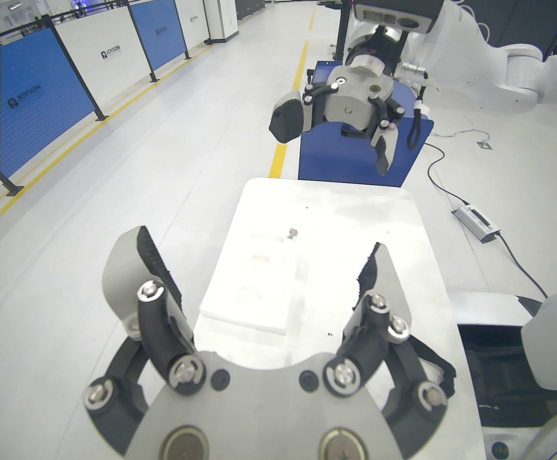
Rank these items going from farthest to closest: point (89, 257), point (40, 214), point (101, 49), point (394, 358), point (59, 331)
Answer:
point (101, 49) → point (40, 214) → point (89, 257) → point (59, 331) → point (394, 358)

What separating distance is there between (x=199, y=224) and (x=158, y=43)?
161.36 inches

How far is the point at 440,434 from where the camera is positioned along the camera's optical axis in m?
0.33

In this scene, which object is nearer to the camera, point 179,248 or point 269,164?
point 179,248

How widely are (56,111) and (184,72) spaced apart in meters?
2.45

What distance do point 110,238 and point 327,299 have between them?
5.219ft

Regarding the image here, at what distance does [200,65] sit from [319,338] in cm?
514.3

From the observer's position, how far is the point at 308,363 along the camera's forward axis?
63mm

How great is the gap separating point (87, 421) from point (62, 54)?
11.138ft

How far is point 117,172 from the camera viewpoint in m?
1.94

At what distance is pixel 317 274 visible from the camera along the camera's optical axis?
0.55 metres

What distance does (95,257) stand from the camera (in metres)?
1.37

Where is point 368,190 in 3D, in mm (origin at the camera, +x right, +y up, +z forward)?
(367, 156, 739)

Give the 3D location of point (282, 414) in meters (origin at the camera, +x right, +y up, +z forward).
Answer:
(0.004, -0.048, 0.054)

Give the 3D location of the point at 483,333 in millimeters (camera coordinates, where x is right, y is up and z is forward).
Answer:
(764, -348, 668)

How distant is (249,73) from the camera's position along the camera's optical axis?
338.1cm

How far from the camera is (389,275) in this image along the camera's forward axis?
95mm

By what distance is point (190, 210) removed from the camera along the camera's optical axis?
1574 millimetres

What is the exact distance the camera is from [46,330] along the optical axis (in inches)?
42.85

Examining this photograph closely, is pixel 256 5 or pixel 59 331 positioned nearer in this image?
pixel 59 331

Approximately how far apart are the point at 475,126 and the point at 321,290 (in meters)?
3.10

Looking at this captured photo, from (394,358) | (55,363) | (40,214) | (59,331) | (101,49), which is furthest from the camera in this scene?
(101,49)
